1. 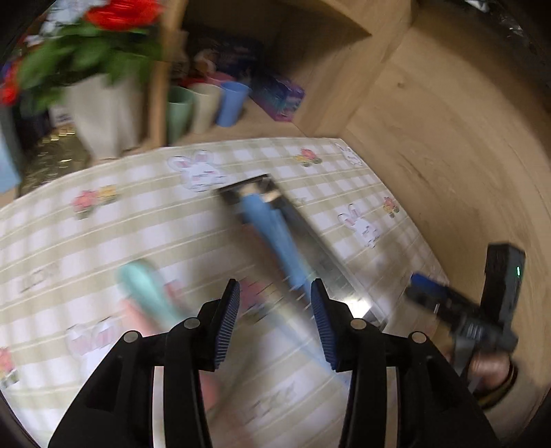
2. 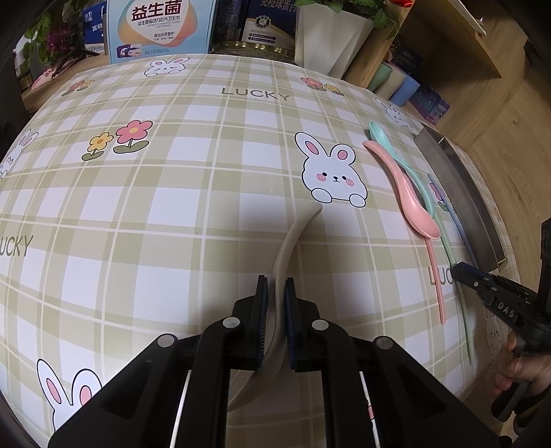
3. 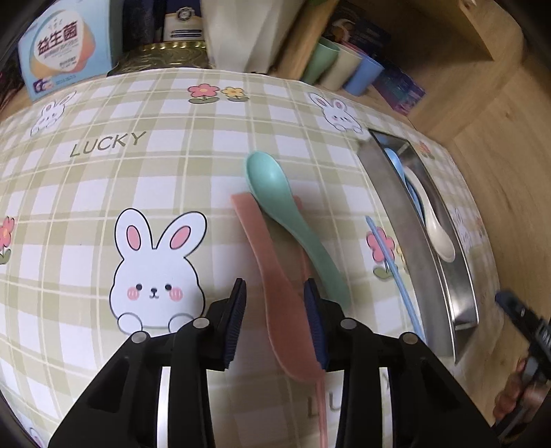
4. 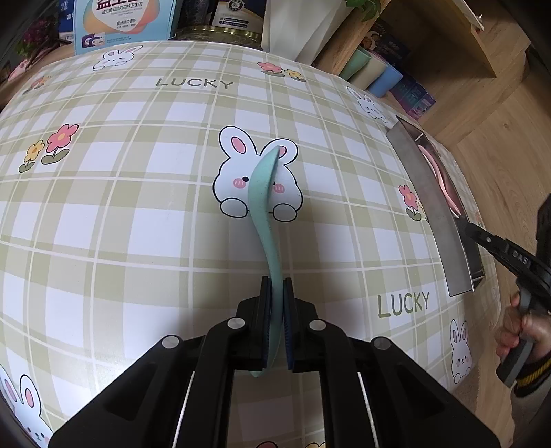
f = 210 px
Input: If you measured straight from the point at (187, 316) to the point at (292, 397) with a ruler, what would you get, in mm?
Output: Approximately 85 millimetres.
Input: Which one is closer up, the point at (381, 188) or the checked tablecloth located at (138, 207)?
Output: That would be the checked tablecloth located at (138, 207).
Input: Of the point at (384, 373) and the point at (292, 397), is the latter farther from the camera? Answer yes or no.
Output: yes
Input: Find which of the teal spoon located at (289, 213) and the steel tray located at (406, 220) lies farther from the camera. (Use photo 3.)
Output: Farther: the steel tray
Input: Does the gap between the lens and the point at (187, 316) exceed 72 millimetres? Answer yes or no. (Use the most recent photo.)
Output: yes
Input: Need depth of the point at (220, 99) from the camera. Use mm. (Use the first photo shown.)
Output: The point at (220, 99) sits about 387 millimetres away.
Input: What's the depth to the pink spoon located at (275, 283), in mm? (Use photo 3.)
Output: About 134 millimetres from the camera.
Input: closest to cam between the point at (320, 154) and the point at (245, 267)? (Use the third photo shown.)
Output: The point at (245, 267), by the look of it.
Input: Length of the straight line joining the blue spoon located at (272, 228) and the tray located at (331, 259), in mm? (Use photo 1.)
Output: Roughly 92 millimetres.
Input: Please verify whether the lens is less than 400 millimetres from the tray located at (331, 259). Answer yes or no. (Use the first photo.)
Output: yes
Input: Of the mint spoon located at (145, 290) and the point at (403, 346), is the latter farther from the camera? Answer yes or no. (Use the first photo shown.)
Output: no
